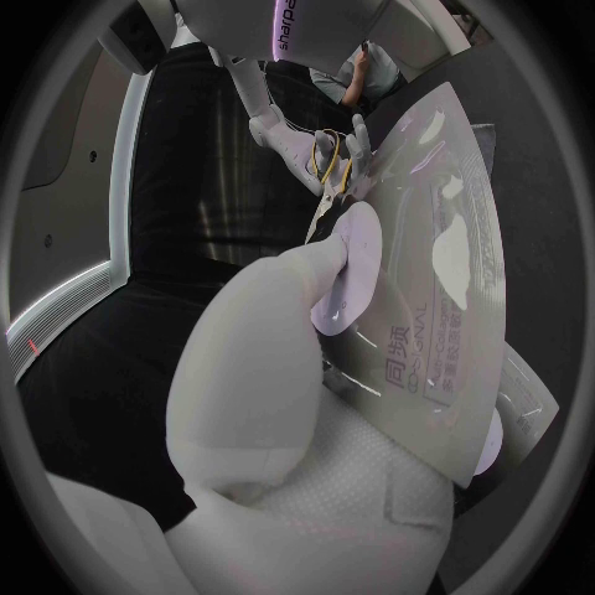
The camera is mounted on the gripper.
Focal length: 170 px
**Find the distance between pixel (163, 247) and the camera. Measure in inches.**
46.9 in.

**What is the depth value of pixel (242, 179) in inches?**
43.8 in.

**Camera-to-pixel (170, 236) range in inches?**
46.4 in.

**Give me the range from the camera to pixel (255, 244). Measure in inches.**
51.9 in.

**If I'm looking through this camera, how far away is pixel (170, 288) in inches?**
47.9 in.

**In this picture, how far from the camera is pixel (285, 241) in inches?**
52.0 in.

